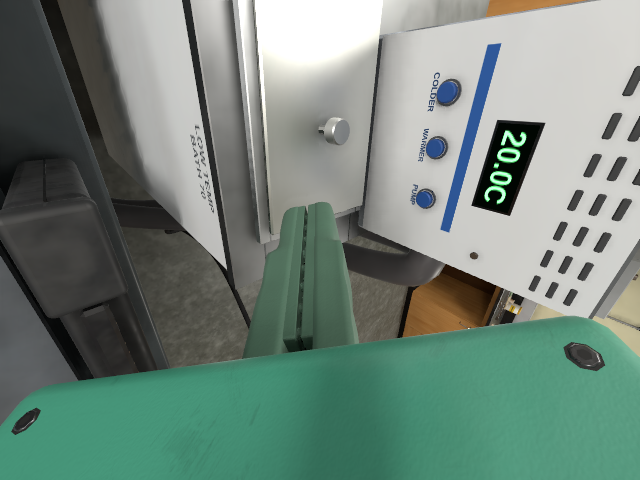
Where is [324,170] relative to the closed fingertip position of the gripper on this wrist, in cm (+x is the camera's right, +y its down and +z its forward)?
(0.9, -5.8, 14.8)

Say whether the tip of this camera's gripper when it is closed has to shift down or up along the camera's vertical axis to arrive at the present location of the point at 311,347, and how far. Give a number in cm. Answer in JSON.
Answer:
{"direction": "down", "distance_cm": 4.6}

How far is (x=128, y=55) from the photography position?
1.149 ft

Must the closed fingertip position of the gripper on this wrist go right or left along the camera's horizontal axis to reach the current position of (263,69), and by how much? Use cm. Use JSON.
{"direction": "left", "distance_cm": 4.0}

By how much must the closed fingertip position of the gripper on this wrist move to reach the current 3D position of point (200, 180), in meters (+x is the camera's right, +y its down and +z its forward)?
(-0.124, -0.045, 0.142)

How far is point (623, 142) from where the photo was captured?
0.184 meters

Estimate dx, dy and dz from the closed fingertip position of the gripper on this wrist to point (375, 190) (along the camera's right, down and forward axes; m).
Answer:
(0.077, -0.047, 0.208)

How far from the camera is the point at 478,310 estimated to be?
9.407 ft

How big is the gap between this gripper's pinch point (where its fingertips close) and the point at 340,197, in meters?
0.188

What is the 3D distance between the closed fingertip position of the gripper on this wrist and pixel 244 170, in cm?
13.1

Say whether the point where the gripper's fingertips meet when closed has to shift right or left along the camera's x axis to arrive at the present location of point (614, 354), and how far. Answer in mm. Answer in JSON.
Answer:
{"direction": "right", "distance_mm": 46}

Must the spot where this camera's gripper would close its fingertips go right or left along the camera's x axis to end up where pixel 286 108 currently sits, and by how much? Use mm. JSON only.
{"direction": "left", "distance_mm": 25}

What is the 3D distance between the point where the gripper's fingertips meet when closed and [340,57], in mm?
191

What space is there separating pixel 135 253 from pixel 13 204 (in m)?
0.987

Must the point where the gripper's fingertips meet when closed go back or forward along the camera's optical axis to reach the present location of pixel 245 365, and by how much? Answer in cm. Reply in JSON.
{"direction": "back", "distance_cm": 9.6}

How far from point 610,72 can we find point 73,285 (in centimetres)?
46.7

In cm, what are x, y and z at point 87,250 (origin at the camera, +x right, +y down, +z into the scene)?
(-22.2, 1.0, 25.6)

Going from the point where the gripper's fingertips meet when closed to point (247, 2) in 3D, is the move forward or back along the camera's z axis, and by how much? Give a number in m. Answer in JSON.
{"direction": "forward", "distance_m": 0.048}

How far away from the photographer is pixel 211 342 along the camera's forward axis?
5.003 feet

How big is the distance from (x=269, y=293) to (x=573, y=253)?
0.872 feet
